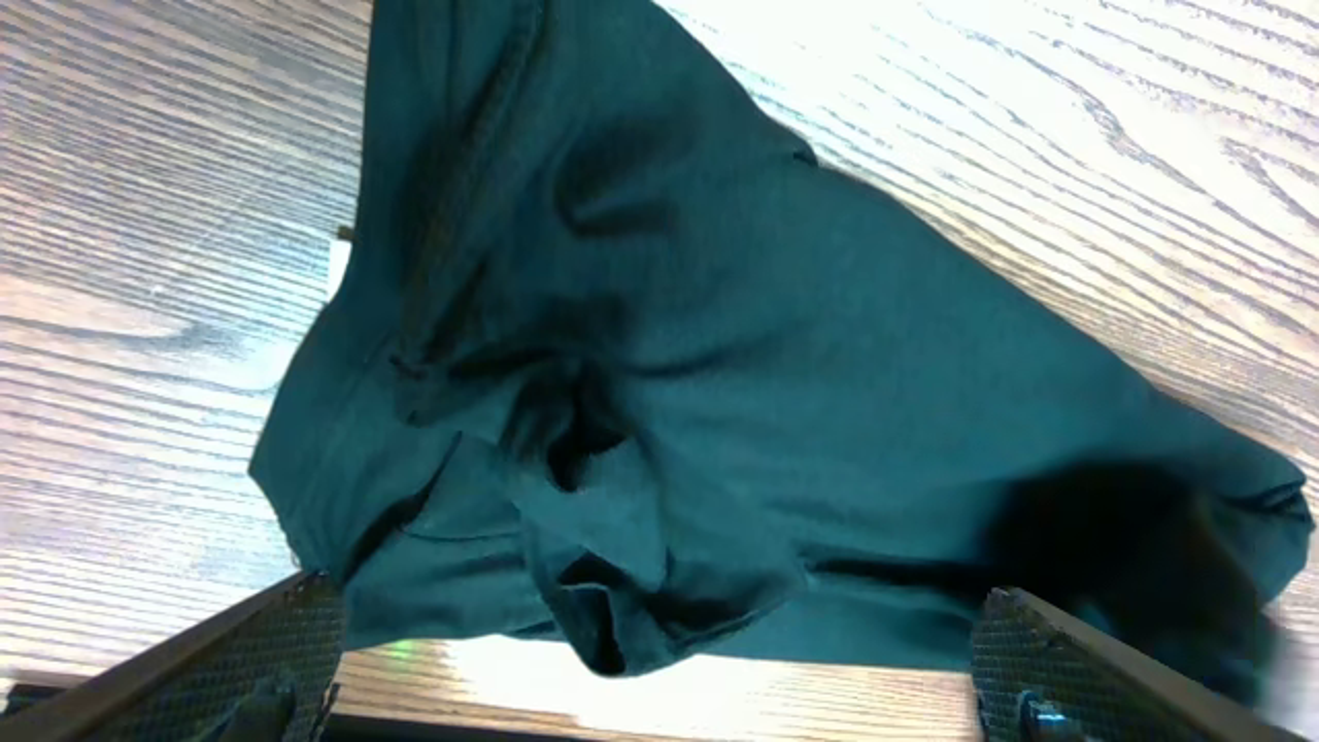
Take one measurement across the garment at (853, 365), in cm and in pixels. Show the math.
Actual size: about 31.6 cm
Edge pixels: (330, 303), (1189, 406)
Apparent size = sqrt((1189 - 330)^2 + (406 - 303)^2) = 865 px
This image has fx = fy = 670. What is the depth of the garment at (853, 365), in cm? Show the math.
Depth = focal length * actual size / apparent size = 670 * 31.6 / 865 = 24.5 cm
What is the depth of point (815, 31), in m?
0.178
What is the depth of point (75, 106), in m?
0.169
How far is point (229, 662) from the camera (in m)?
0.072
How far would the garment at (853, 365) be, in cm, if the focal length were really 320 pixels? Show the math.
Depth = focal length * actual size / apparent size = 320 * 31.6 / 865 = 11.7 cm
